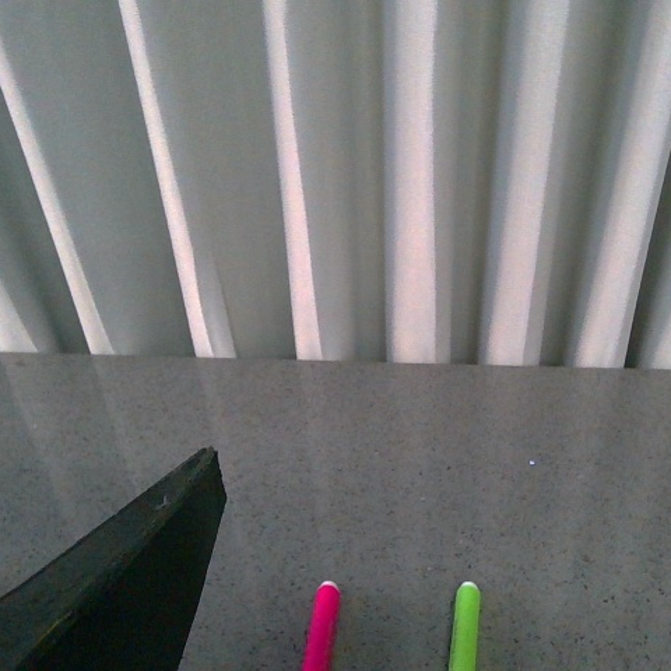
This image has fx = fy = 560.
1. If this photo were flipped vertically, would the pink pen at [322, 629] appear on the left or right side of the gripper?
Left.
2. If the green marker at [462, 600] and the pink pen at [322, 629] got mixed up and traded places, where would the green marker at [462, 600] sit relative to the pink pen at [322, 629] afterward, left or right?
Left.
